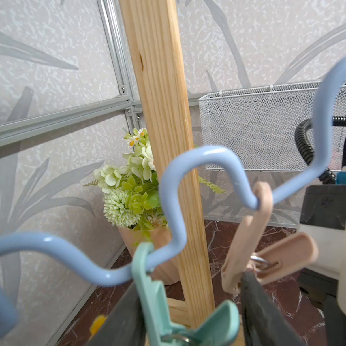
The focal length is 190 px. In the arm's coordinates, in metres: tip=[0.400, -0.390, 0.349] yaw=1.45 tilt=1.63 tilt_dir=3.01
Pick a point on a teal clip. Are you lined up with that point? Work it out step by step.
Teal clip: pixel (156, 296)
Going straight down, the gripper lands at: (195, 281)
Error right in the picture ≈ -0.014 m
Error up in the picture ≈ -0.015 m
Picture right, in the arm's axes = (cos(yaw), sin(yaw)) = (cos(1.45), sin(1.45)) = (0.121, 0.993)
Picture up, in the arm's axes = (-sin(yaw), cos(yaw)) = (-0.993, 0.121)
Move = error right × picture right + error up × picture up = -0.014 × (0.121, 0.993) + (-0.015) × (-0.993, 0.121) = (0.013, -0.016) m
Target = tip + move = (0.400, -0.390) + (0.013, -0.016) = (0.413, -0.406) m
Distance to move = √(0.013² + (-0.016)²) = 0.021 m
Lined up (within 0.02 m)? 0.021 ≥ 0.02, so no
